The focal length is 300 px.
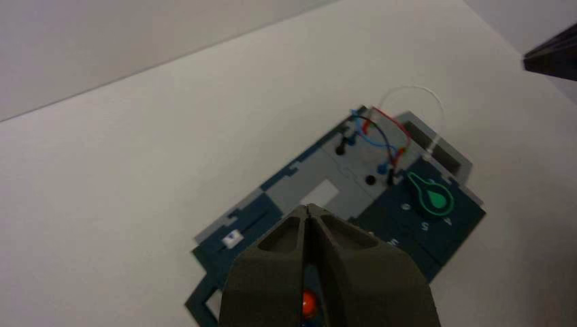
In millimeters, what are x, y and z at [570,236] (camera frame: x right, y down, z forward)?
(442, 110, 457)

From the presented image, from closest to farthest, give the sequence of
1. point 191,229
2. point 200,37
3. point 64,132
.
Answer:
1. point 191,229
2. point 64,132
3. point 200,37

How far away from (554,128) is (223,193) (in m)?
0.610

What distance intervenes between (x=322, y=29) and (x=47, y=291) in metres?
0.634

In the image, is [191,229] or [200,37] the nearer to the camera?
[191,229]

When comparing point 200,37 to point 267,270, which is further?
point 200,37

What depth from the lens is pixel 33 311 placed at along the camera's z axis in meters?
0.372

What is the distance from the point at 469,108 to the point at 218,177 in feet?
1.554

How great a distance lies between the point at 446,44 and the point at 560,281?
18.41 inches

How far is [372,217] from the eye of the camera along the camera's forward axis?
36.3cm

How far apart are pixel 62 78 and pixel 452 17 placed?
771 mm

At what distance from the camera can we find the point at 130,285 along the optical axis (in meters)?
0.392

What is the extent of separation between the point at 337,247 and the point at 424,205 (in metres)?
0.304

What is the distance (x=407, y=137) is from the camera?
41.3 centimetres

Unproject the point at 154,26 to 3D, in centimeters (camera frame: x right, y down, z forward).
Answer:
(-21.7, -22.7, 47.4)

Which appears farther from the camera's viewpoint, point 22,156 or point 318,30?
point 318,30

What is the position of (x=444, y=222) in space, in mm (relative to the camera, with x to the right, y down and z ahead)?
(195, 70, 365)

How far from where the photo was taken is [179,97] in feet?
1.700

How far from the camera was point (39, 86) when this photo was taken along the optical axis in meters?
0.453

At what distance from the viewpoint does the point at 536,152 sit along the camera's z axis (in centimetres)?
51.6

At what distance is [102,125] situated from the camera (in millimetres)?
484

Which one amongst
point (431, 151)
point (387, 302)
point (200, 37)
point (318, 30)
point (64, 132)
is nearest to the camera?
point (387, 302)

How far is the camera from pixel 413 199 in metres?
0.372
